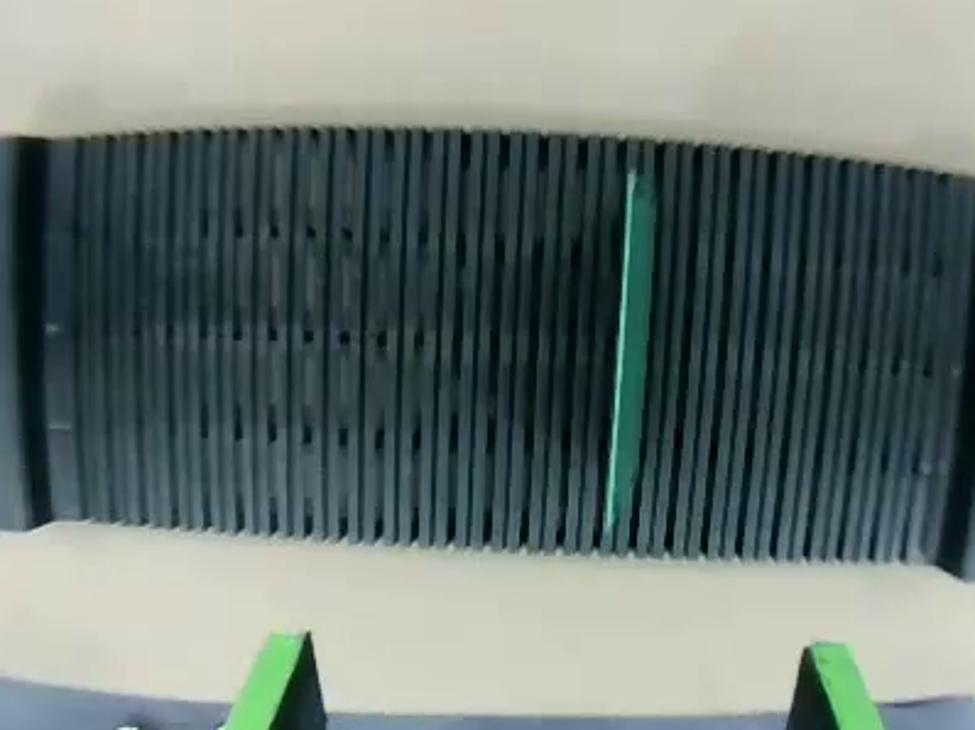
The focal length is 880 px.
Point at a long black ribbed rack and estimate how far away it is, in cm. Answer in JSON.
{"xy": [314, 334], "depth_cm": 36.0}
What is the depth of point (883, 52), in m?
0.358
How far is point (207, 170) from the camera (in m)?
0.348
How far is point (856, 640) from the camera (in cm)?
40.5
